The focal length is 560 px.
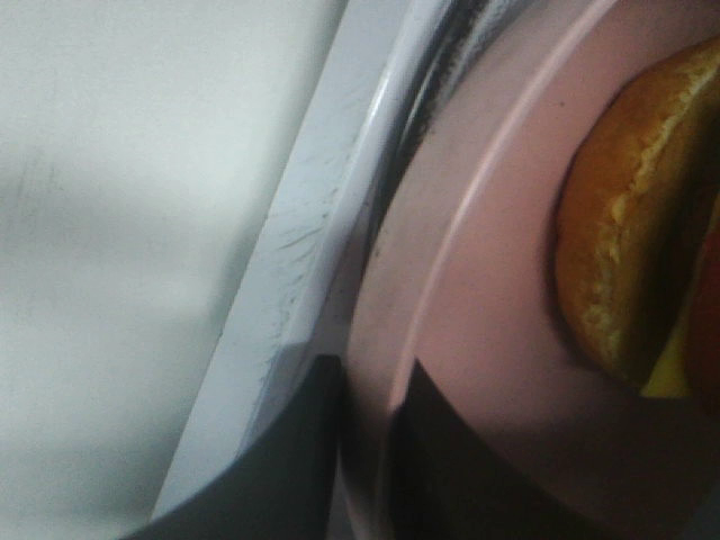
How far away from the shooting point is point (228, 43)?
15.1cm

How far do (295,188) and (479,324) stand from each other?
5.9 centimetres

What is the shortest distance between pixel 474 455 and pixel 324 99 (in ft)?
0.304

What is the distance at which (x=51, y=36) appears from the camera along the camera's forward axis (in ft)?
0.419

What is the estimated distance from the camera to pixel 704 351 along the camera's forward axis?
127 millimetres

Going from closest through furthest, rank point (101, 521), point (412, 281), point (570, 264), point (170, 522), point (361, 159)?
point (170, 522) < point (412, 281) < point (361, 159) < point (570, 264) < point (101, 521)

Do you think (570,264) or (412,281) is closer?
(412,281)

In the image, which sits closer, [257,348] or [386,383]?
[386,383]

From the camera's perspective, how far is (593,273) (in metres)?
0.142

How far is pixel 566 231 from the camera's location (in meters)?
0.150

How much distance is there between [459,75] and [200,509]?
0.098 metres

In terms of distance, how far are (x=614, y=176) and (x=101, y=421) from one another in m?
0.153

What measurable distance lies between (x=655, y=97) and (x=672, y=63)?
0.013 m

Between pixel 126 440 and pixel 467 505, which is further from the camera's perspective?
pixel 126 440

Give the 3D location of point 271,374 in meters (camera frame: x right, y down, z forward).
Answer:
(-0.021, 0.029, 0.131)

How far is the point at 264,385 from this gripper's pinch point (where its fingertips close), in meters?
0.025

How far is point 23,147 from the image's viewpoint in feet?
0.430

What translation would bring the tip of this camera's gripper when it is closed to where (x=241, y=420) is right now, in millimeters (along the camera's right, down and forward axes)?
(-28, 9, 13)

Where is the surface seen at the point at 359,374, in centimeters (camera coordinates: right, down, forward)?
(0.0, 2.3, 10.4)

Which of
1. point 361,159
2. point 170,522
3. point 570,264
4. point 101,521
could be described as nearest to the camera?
point 170,522

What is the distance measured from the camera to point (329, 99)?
0.139 metres

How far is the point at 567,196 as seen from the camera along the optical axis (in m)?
0.151

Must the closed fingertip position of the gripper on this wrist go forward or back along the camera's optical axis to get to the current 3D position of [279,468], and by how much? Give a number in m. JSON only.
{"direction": "back", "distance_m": 0.046}

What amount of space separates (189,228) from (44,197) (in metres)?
0.036

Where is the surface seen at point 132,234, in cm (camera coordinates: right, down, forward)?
(-6.1, -0.4, 15.0)

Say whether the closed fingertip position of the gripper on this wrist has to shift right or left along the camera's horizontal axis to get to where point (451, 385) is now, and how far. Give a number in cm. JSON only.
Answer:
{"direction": "right", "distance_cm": 2.3}

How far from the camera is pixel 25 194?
13.4 centimetres
